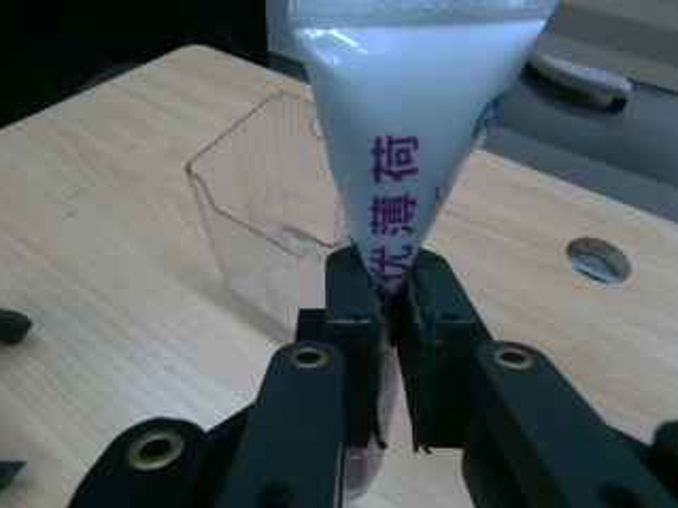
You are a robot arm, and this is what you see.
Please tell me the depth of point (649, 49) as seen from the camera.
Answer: 1.14 metres.
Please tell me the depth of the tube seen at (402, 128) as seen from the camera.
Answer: 0.07 metres.
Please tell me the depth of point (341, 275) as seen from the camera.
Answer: 0.09 metres.
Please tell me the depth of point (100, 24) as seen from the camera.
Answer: 1.51 metres.
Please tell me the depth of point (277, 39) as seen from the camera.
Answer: 1.77 metres.
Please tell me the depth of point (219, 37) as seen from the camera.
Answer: 1.51 metres.
